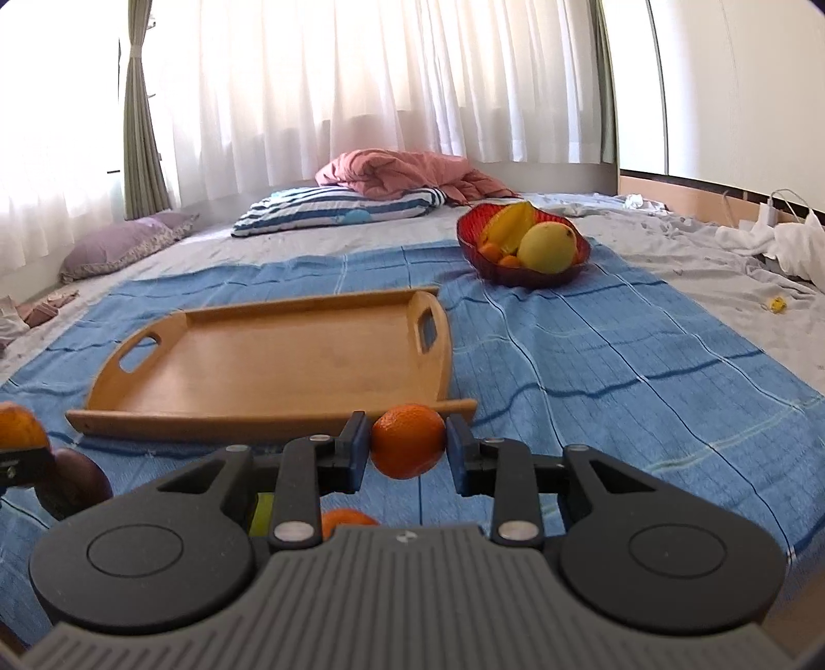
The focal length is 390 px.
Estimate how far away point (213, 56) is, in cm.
132.6
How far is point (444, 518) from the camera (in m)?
0.195
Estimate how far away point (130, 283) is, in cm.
69.2
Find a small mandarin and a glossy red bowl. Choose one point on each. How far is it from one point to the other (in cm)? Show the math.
Small mandarin: pixel (408, 440), depth: about 12.8 cm
Glossy red bowl: pixel (521, 273), depth: about 52.3 cm
Gap across the image: about 19.7 cm
Depth gap = 52.3 - 12.8 = 39.5 cm
Straight-line distance = sqrt(gap across the image^2 + depth gap^2) = sqrt(19.7^2 + 39.5^2) = 44.1 cm
